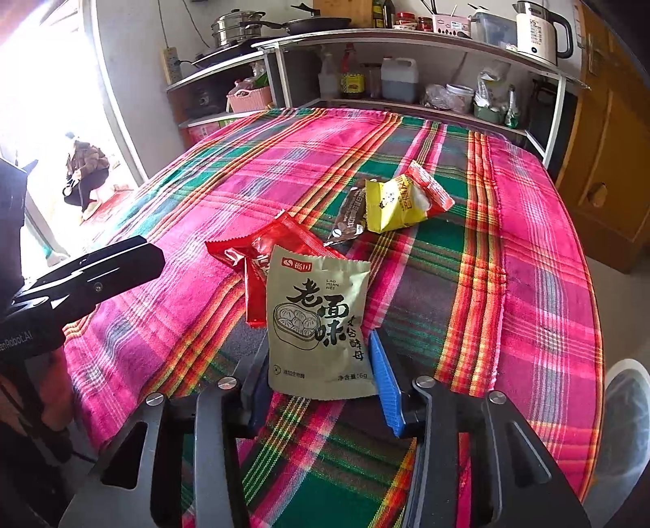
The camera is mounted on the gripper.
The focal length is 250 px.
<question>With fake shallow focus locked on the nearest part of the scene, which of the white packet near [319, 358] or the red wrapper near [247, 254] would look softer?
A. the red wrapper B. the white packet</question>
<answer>A. the red wrapper</answer>
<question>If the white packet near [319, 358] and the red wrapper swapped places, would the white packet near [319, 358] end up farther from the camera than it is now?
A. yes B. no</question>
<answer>A. yes</answer>
